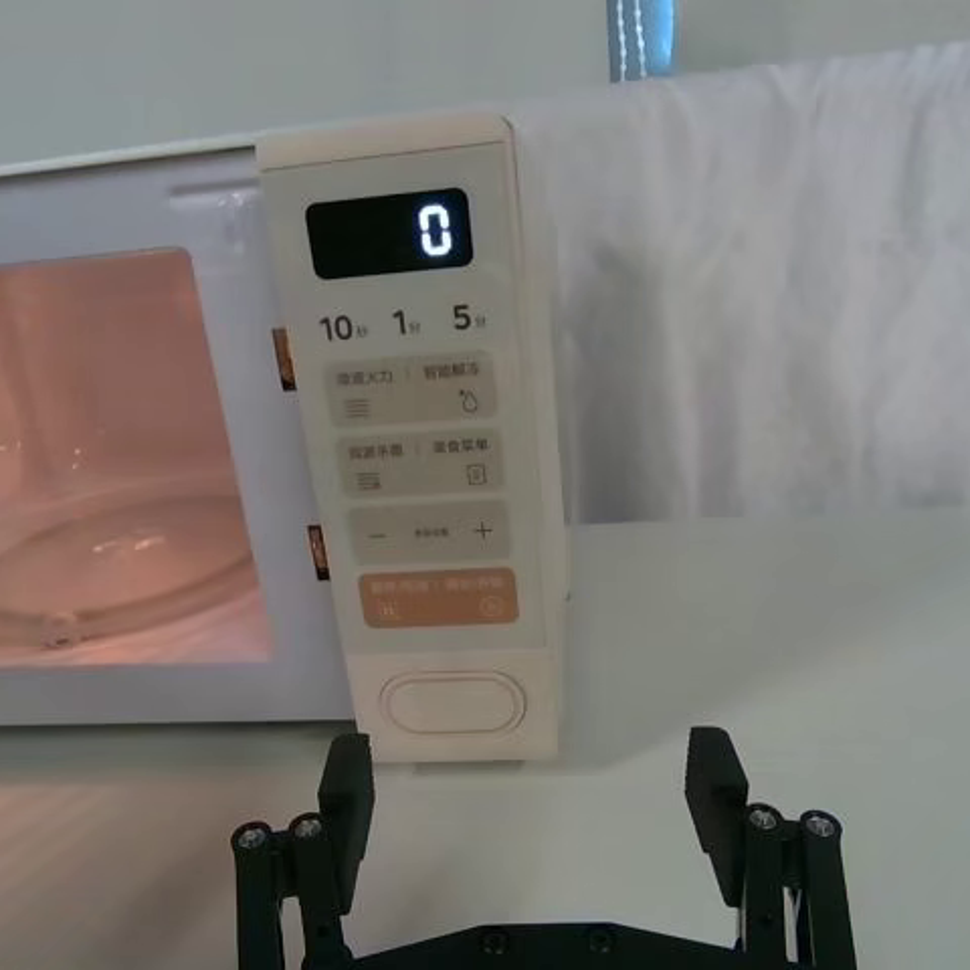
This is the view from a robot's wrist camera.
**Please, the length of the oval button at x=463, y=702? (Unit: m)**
Around 0.056 m, longest side.

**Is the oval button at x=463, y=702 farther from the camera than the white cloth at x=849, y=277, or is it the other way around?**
It's the white cloth.

